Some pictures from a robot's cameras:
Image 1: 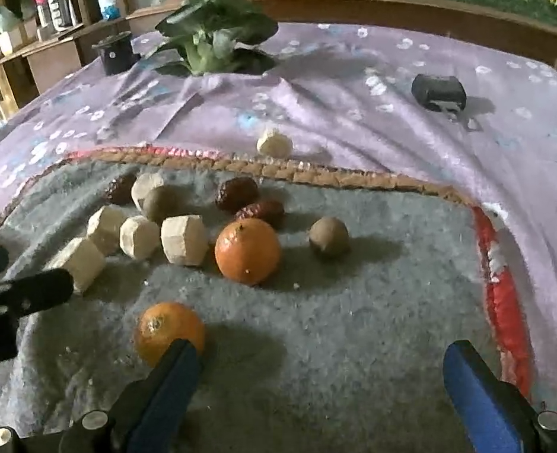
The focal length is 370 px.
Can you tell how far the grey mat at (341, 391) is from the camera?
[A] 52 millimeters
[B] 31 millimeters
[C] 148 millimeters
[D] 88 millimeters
[C] 148 millimeters
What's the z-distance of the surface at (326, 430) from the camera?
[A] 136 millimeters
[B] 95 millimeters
[A] 136 millimeters
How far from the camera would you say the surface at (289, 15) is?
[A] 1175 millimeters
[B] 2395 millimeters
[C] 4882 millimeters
[A] 1175 millimeters
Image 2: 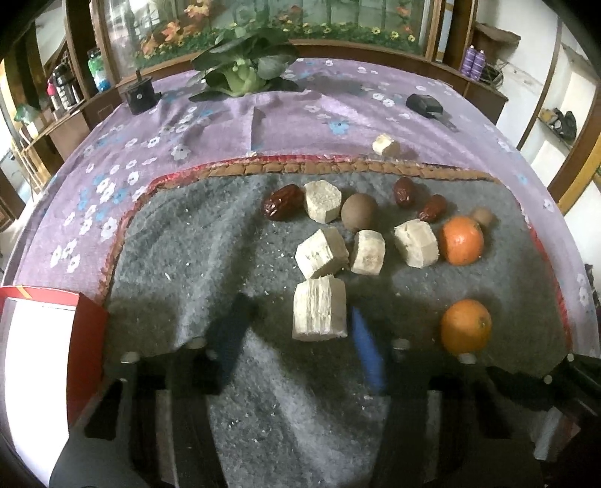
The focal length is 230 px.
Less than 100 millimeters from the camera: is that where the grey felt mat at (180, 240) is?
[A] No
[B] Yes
[A] No
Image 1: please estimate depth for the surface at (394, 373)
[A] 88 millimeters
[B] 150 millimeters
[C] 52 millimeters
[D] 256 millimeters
[B] 150 millimeters
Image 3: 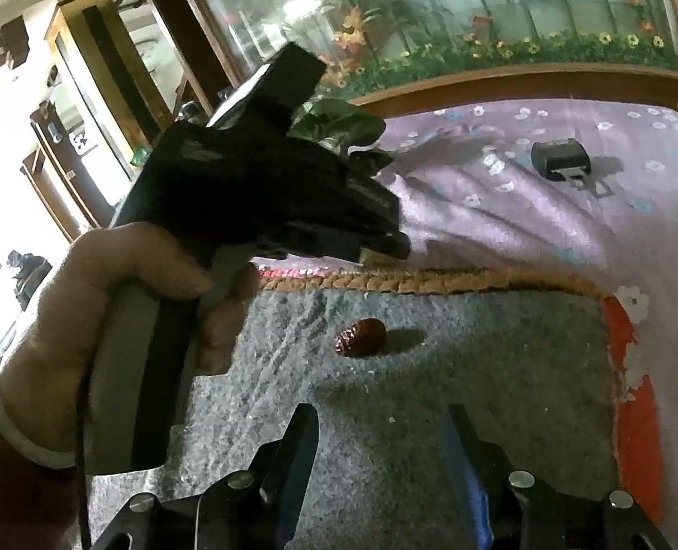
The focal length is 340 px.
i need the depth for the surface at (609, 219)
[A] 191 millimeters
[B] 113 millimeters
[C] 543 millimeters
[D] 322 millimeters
[A] 191 millimeters
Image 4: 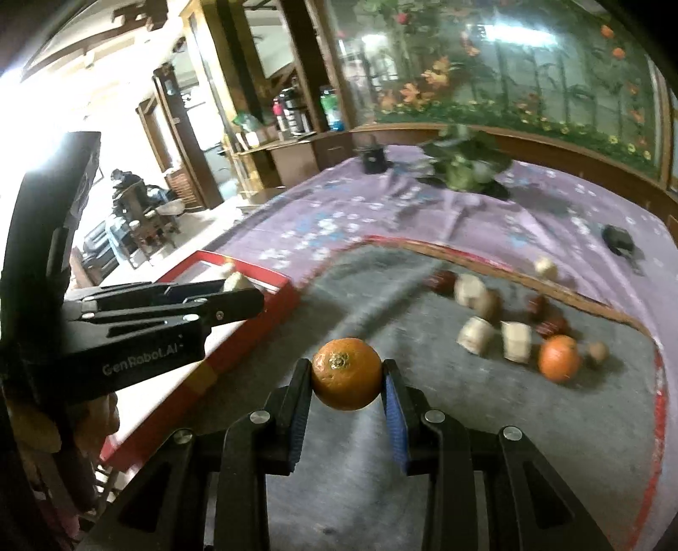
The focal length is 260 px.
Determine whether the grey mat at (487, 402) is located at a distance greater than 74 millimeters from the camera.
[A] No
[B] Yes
[B] Yes
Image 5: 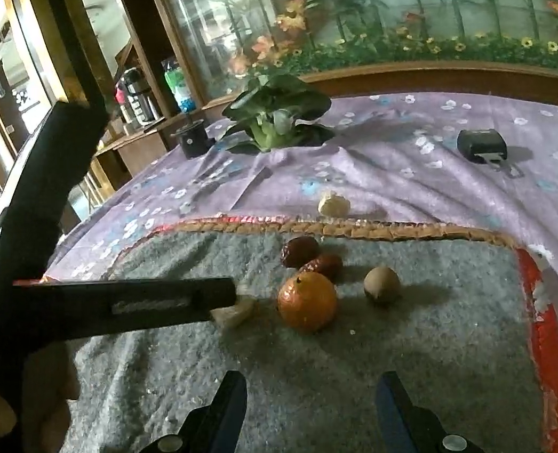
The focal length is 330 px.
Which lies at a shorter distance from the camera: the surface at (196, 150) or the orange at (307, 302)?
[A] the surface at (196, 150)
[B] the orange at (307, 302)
[B] the orange at (307, 302)
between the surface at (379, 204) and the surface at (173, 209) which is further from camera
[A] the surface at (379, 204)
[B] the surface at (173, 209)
[B] the surface at (173, 209)
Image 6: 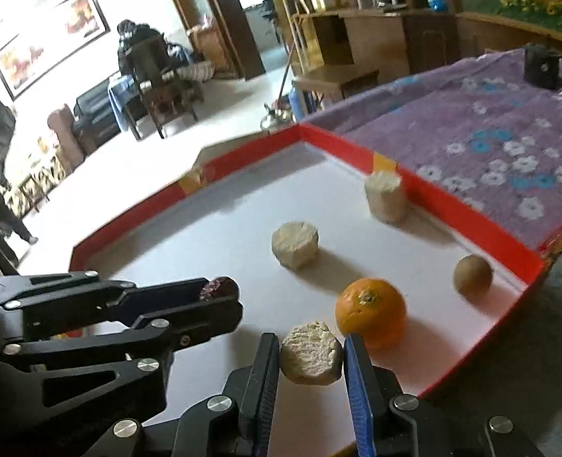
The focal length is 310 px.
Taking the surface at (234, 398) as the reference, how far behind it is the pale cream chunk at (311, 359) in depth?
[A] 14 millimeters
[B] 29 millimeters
[B] 29 millimeters
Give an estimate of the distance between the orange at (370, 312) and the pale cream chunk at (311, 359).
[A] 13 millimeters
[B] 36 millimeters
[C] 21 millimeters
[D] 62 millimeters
[B] 36 millimeters
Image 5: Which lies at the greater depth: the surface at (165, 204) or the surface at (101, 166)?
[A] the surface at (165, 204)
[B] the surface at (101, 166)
[B] the surface at (101, 166)
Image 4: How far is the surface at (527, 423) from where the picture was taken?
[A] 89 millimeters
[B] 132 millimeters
[B] 132 millimeters
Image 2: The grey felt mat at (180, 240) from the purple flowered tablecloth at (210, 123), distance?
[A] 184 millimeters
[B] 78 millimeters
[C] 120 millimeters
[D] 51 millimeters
[A] 184 millimeters
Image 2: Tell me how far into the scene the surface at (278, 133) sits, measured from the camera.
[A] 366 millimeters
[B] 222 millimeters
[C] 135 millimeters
[B] 222 millimeters
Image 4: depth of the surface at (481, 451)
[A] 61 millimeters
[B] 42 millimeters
[A] 61 millimeters
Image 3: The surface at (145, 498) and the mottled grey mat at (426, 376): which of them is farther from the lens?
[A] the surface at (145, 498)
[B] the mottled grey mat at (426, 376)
[B] the mottled grey mat at (426, 376)
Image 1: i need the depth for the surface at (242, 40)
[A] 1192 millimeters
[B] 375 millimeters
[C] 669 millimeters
[B] 375 millimeters
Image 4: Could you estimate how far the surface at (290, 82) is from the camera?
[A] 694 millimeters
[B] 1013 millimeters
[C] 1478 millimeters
[C] 1478 millimeters
